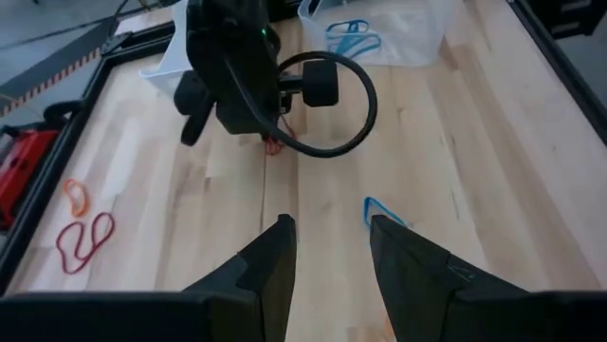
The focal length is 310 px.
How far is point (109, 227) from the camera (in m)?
0.416
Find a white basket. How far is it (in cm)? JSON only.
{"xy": [408, 22], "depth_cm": 47.0}
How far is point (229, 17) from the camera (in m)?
0.212
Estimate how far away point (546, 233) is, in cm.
27.7
